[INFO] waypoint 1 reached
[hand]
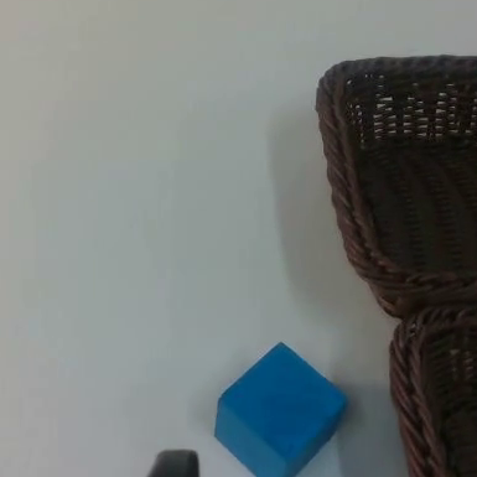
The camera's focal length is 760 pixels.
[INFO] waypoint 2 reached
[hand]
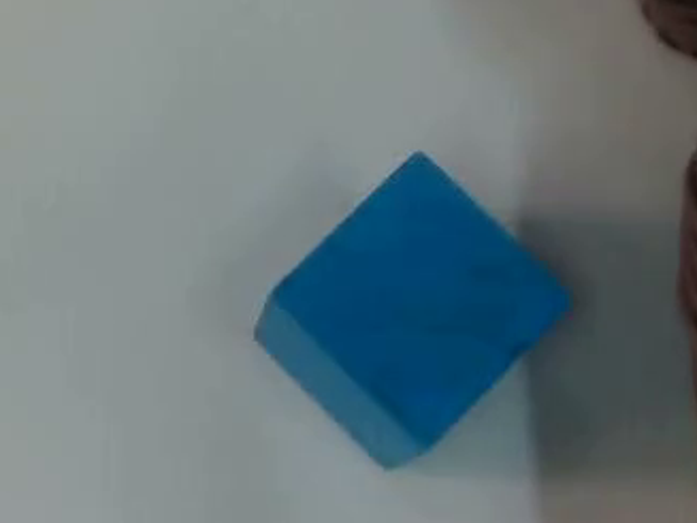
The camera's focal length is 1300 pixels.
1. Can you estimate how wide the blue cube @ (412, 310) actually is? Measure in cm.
6.3 cm
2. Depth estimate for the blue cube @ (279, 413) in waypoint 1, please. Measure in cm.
38.6 cm
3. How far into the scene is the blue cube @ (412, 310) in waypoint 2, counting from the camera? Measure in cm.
28.7 cm
